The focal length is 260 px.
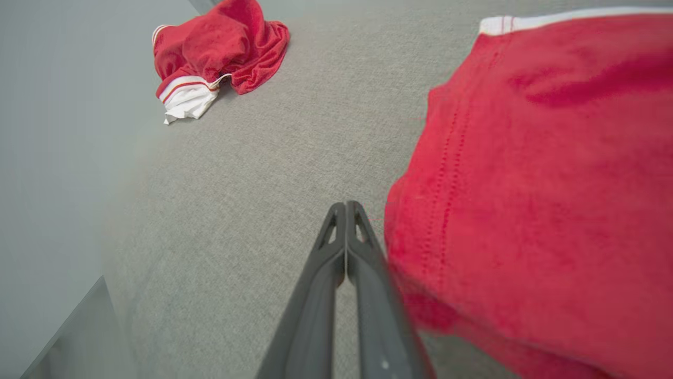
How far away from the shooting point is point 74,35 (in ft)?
1.851

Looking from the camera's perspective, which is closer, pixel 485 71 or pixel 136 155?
pixel 485 71

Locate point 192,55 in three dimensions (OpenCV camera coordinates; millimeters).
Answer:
(-183, -169, 323)

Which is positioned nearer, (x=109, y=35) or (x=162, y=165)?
(x=162, y=165)

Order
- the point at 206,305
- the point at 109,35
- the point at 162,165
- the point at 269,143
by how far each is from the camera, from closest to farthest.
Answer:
the point at 206,305 < the point at 269,143 < the point at 162,165 < the point at 109,35

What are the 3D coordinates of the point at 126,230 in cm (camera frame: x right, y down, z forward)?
(-25.4, 5.0, 30.7)

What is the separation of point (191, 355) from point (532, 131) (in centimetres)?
23.8

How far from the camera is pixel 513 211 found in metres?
0.086

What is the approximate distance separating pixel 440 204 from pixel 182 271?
223 mm

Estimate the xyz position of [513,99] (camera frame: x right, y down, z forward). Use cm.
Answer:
(7.1, -3.6, 10.3)

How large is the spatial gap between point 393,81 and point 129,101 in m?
0.785

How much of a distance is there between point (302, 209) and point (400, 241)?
109 millimetres

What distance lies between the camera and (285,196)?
202mm

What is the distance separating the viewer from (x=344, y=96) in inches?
9.29

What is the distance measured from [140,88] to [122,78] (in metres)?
0.046

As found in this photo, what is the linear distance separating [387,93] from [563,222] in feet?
0.532

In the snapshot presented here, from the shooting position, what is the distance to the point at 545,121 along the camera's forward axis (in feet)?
0.315

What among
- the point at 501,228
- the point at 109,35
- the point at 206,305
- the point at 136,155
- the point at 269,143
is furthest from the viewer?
the point at 109,35

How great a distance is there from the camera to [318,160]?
0.206 metres

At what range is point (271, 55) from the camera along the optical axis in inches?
13.16

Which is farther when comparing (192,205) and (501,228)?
(192,205)

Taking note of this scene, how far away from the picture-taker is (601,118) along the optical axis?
0.092m

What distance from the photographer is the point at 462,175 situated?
9.5 centimetres
